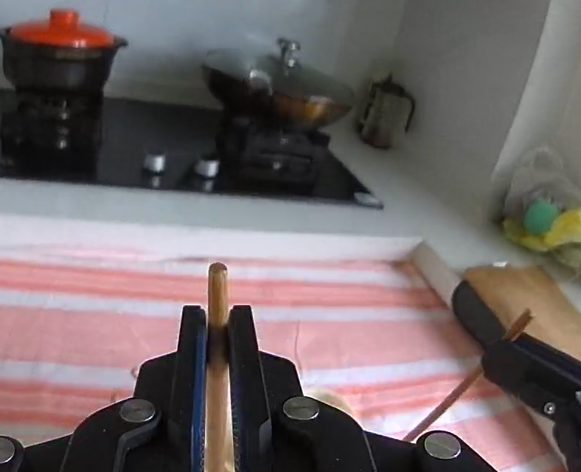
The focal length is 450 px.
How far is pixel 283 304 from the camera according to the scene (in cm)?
61.4

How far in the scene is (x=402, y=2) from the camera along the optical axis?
1.14 meters

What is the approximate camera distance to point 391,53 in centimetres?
120.6

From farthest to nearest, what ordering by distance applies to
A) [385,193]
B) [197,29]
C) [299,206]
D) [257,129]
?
[197,29] → [385,193] → [257,129] → [299,206]

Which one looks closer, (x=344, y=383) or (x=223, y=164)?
(x=344, y=383)

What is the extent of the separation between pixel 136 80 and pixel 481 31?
2.735ft

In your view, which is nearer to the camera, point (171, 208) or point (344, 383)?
point (344, 383)

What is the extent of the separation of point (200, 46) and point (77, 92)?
42.2 cm

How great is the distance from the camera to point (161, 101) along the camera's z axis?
1015 millimetres

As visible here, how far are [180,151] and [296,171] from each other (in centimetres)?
22.6

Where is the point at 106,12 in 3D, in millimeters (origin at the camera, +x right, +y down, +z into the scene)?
(-409, -514, 893)

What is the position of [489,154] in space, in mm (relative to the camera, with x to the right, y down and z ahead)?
(439, -167, 918)

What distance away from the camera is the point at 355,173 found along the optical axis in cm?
96.7

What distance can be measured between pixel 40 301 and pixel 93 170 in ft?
0.84

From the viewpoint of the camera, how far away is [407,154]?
1.16m

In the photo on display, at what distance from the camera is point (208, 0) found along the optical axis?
966mm

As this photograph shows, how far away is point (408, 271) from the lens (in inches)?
31.12

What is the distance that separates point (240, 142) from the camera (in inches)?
33.81

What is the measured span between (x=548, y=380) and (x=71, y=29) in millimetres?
793

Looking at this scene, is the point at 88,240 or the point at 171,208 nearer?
the point at 88,240

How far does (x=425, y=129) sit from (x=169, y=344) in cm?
86.5

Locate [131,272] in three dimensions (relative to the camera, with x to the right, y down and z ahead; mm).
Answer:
(-205, 49, 567)

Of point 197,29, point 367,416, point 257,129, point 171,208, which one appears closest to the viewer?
point 367,416
